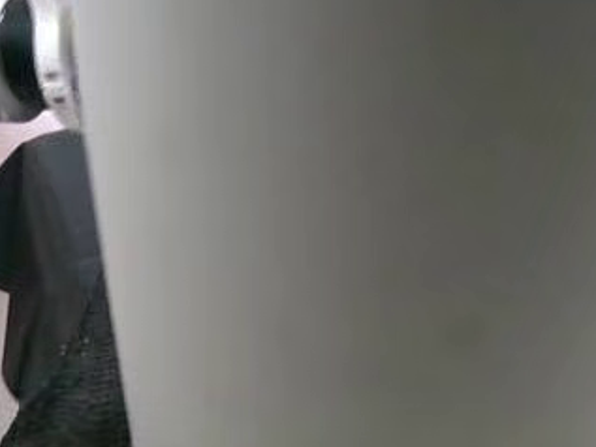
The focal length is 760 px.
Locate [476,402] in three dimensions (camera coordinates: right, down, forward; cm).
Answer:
(1.2, 1.2, 5.1)

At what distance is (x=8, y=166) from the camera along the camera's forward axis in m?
0.52

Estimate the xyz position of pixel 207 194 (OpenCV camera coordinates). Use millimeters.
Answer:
(-6, -2, 49)

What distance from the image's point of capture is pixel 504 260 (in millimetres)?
47

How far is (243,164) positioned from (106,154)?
1.4 centimetres

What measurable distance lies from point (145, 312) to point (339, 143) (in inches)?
0.89

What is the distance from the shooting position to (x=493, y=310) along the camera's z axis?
0.05 meters

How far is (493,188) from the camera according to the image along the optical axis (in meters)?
0.05

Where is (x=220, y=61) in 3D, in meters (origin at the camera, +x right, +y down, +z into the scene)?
(-0.005, -0.010, 0.046)

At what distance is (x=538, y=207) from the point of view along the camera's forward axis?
0.150 ft

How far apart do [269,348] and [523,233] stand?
0.02 metres

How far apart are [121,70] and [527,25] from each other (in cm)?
2.6

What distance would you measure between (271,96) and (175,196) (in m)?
0.01

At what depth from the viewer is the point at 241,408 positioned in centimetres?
5.6

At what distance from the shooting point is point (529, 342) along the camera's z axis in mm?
48

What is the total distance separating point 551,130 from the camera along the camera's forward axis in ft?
0.14

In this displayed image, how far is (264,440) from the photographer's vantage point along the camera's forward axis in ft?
0.18
